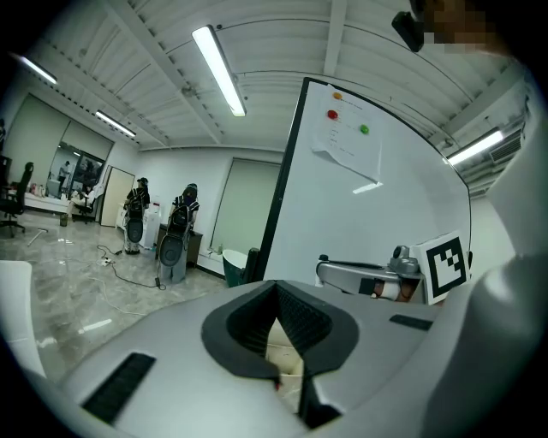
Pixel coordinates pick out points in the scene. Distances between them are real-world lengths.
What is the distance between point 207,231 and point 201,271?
33.74 inches

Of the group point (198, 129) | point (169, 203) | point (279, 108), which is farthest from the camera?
point (169, 203)

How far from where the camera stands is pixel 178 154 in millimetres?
2776

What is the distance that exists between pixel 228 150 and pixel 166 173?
1.824 m

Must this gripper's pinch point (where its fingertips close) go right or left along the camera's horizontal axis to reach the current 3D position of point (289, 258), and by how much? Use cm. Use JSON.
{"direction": "right", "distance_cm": 2.4}

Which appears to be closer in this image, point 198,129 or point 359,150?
point 359,150

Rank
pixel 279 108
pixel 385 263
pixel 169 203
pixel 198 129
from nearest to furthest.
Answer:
pixel 385 263
pixel 279 108
pixel 198 129
pixel 169 203

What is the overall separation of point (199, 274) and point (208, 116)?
117.24 inches

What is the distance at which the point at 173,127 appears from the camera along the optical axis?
7.035 feet

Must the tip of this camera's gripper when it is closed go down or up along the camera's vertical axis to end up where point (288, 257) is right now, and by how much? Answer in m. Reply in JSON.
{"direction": "down", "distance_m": 0.027}

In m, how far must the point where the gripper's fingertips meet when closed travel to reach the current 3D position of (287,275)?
0.160

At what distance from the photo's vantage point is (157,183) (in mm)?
2714

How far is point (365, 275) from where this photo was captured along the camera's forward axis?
129mm

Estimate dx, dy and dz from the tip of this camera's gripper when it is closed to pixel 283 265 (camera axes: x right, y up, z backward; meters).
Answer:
(0.011, -0.044, -0.147)

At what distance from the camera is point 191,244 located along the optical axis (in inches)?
89.96

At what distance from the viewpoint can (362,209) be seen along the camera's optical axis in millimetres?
268

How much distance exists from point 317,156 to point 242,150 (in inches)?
113.77

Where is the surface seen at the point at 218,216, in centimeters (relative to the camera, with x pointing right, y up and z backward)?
(-118.1, 4.0, -261.2)

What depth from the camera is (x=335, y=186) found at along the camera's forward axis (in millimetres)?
271

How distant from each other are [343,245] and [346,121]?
33.8 cm

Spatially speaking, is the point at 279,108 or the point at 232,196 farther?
the point at 232,196

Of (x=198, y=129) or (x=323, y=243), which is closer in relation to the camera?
(x=323, y=243)

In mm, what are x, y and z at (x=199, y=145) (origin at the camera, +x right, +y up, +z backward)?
(-1797, 1764, -2582)

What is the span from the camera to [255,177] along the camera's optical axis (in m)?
2.630

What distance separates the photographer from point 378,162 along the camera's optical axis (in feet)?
0.915

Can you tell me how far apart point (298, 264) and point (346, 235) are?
4.87 inches

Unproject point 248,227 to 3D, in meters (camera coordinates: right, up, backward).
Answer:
(-0.515, -0.185, -2.544)
